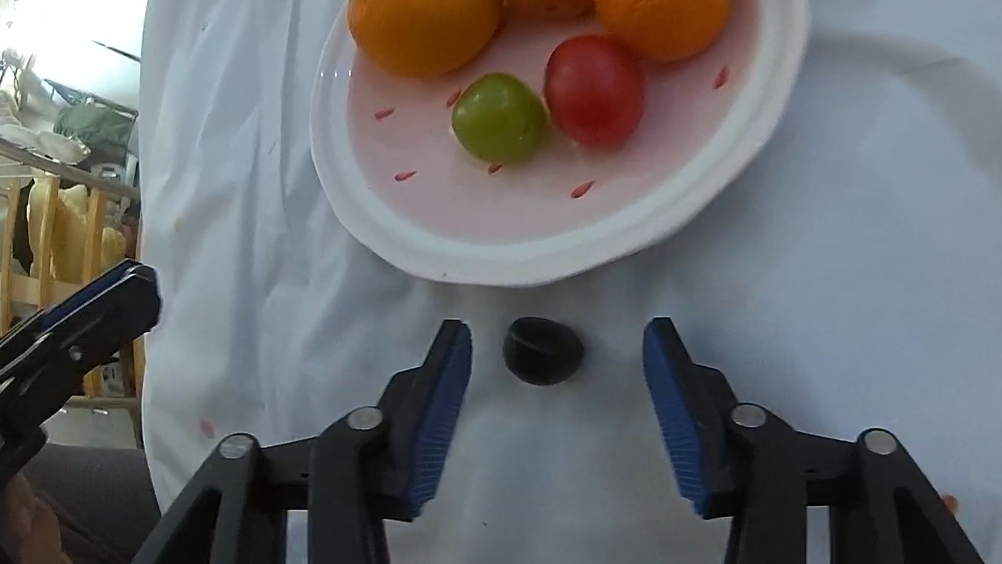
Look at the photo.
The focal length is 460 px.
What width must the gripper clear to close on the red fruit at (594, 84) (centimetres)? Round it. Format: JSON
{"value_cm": 3}
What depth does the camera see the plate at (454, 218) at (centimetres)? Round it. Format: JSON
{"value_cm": 16}
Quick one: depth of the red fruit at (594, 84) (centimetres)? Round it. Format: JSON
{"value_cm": 13}
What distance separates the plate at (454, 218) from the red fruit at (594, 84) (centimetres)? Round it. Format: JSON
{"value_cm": 7}
